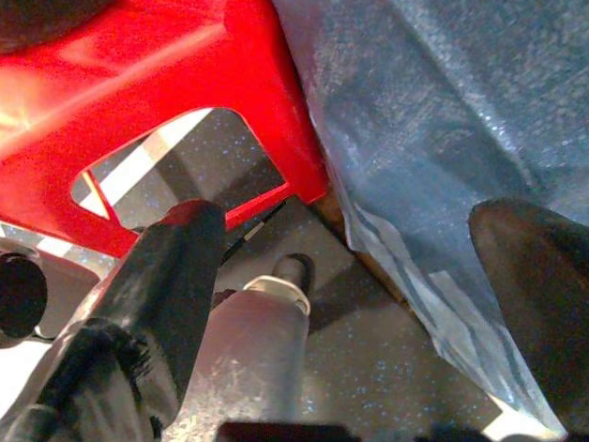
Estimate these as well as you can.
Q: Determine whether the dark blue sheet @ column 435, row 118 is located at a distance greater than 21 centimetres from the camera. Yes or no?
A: No
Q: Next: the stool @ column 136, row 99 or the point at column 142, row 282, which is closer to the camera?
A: The point at column 142, row 282
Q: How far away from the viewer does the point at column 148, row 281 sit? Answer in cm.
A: 6.2 centimetres
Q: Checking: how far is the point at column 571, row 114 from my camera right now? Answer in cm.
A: 9.9 centimetres
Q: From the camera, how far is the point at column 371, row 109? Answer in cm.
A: 19.8 centimetres
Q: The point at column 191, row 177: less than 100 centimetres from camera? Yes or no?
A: Yes
